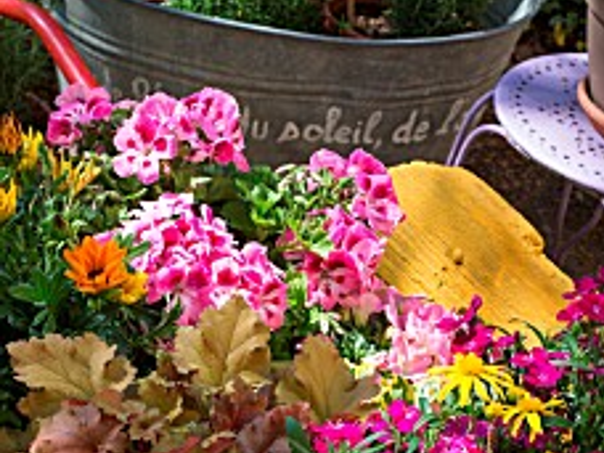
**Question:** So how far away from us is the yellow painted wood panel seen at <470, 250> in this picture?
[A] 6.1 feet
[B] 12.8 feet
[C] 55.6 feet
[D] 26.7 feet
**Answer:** A

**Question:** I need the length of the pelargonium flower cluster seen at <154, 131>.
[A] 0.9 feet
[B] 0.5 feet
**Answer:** B

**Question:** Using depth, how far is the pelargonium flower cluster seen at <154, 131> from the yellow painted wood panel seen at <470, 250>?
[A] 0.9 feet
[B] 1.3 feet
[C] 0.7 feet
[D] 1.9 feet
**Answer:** A

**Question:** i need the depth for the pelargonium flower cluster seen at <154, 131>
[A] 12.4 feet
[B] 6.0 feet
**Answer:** B

